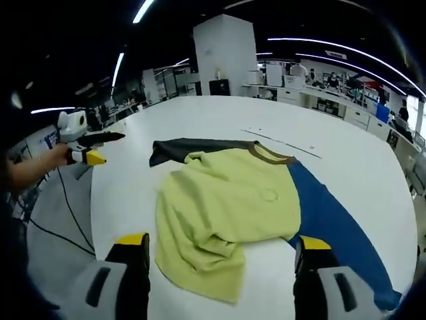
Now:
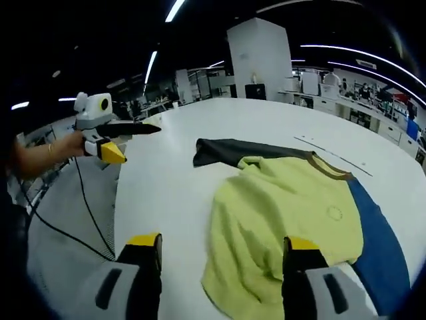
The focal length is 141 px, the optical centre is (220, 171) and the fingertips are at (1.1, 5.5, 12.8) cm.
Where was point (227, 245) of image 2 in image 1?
[167, 226]
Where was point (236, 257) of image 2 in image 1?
[174, 236]
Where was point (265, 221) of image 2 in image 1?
[194, 206]
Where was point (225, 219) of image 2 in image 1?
[165, 207]
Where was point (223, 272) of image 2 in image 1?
[167, 248]
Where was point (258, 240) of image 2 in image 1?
[187, 220]
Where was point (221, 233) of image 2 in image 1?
[163, 217]
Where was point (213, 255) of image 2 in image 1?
[159, 235]
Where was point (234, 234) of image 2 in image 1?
[171, 217]
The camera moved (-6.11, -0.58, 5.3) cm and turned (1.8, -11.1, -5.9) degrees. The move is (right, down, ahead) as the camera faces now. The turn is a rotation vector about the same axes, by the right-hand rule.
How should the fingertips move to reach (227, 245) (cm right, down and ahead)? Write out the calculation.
In image 1: (167, 226)
Lens distortion: too large to triangulate
Depth ≈ 15.5 cm
Right of the camera ≈ 1.0 cm
Down from the camera ≈ 9.0 cm
From the fingertips = (right, down, depth) - fingertips = (1.0, 9.0, 15.5) - (1.1, 5.5, 12.8) = (-0.1, 3.5, 2.7) cm
Between the fingers? no
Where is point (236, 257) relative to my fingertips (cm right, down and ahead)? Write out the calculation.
In image 1: (174, 236)
Lens distortion: too large to triangulate
Depth ≈ 13.9 cm
Right of the camera ≈ 1.9 cm
Down from the camera ≈ 9.9 cm
From the fingertips = (right, down, depth) - fingertips = (1.9, 9.9, 13.9) - (1.1, 5.5, 12.8) = (0.8, 4.4, 1.1) cm
Between the fingers? no
